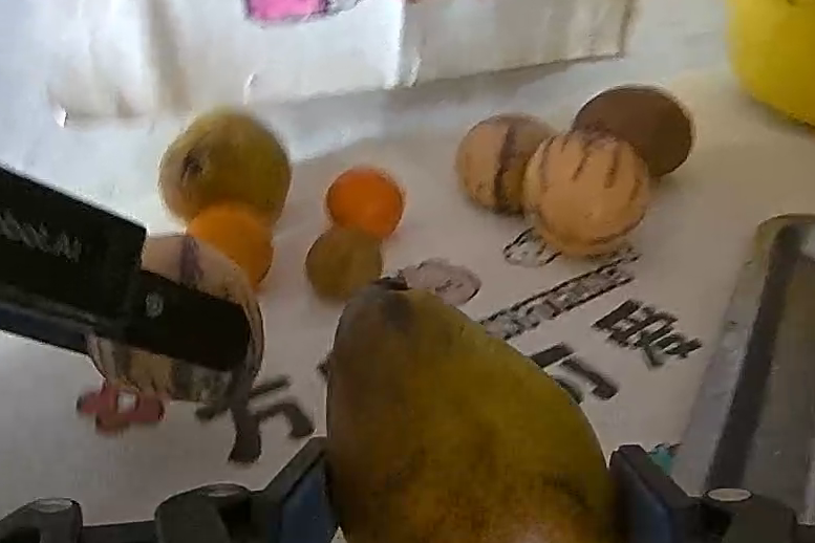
1. After a vertical flip (top swapped with bottom), which half of the image would the brown fruit located at (640, 114) be in, right or left?
Right.
2. Switching this landscape shot to portrait by rotating it 90 degrees to the left, is the orange fruit located at (361, 199) above or below the brown fruit located at (640, 114)?
Below.
3. Would 'it's to the left of the orange fruit located at (361, 199)' be a correct hint for locating the striped fruit located at (587, 180) in this photo?
No.
4. If this image were displayed mirrored, would the striped fruit located at (587, 180) show up on the right or left half?
Left.
